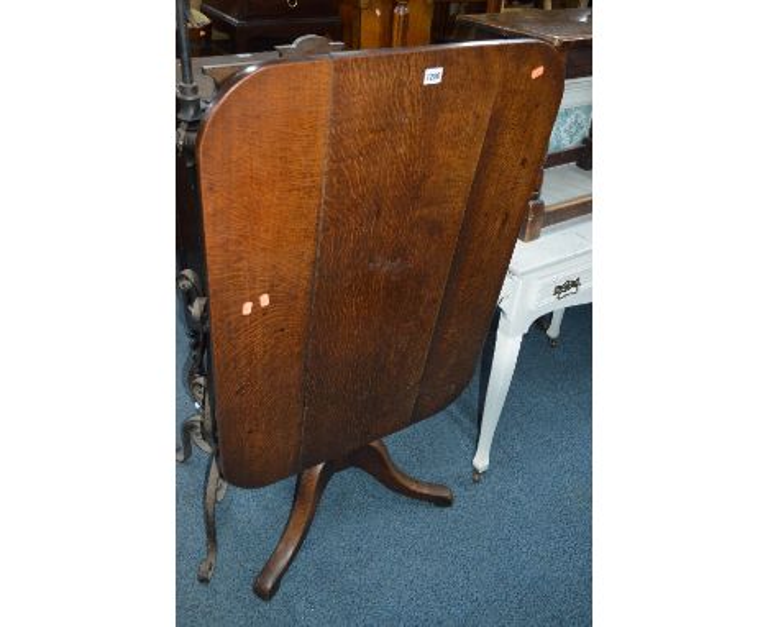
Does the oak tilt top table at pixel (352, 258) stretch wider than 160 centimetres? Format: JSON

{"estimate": false}

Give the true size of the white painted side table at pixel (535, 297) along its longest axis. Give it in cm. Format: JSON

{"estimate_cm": 86}

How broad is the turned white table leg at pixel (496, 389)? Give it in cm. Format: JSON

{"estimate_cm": 5}

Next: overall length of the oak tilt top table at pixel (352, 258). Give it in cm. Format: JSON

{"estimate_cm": 121}

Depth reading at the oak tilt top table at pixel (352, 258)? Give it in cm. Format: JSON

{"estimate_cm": 210}

